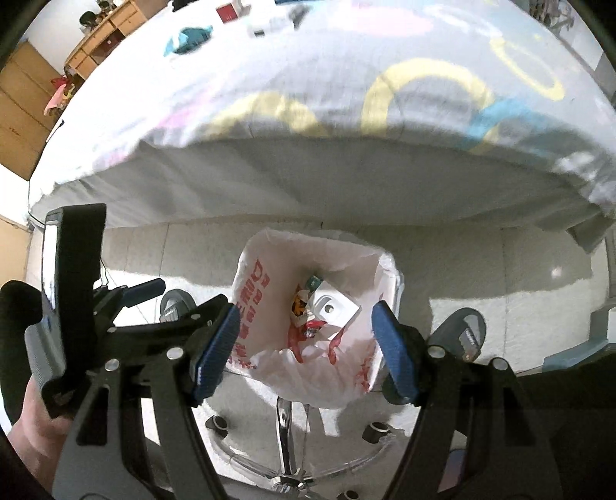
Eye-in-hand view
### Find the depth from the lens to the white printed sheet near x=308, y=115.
Around 14.0 centimeters.

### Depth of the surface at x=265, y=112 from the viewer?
Around 14.2 centimeters.

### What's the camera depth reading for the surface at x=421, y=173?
Around 19.4 centimeters.

